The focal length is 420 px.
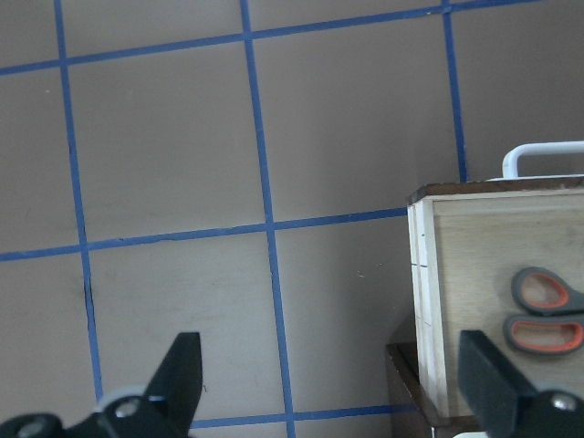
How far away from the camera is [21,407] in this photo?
21.40 inches

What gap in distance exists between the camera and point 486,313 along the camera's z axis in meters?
0.38

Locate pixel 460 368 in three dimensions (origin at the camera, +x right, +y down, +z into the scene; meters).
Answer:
(0.057, 0.052, 0.146)

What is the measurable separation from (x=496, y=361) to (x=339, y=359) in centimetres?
41.8

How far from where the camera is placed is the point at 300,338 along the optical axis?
0.52m

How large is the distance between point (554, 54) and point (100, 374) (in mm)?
692

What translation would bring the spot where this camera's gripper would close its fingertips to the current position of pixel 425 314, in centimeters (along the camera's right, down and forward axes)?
(10.3, 2.7, 21.3)

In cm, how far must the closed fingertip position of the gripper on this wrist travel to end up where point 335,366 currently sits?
38.2

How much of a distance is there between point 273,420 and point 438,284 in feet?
0.96

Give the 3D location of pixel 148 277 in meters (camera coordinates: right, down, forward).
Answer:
(-0.188, 0.076, 0.537)

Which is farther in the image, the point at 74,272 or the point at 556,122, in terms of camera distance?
the point at 74,272

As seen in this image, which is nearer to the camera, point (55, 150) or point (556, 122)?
point (556, 122)

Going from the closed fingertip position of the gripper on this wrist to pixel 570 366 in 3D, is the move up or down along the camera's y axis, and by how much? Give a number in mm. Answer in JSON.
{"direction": "down", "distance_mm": 74}

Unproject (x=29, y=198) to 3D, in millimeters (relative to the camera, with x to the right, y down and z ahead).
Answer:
(-347, -25, 548)

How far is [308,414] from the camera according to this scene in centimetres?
52.2

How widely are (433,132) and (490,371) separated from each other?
0.44m

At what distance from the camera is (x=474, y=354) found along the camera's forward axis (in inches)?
5.28

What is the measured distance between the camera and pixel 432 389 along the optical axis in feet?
1.18

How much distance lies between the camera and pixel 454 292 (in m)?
0.38

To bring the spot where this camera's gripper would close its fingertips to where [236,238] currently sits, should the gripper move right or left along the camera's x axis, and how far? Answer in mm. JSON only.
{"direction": "left", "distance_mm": 86}

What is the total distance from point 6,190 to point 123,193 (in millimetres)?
158

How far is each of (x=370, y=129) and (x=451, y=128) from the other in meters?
0.10

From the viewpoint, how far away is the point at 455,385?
0.35m

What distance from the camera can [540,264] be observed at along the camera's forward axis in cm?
38.3
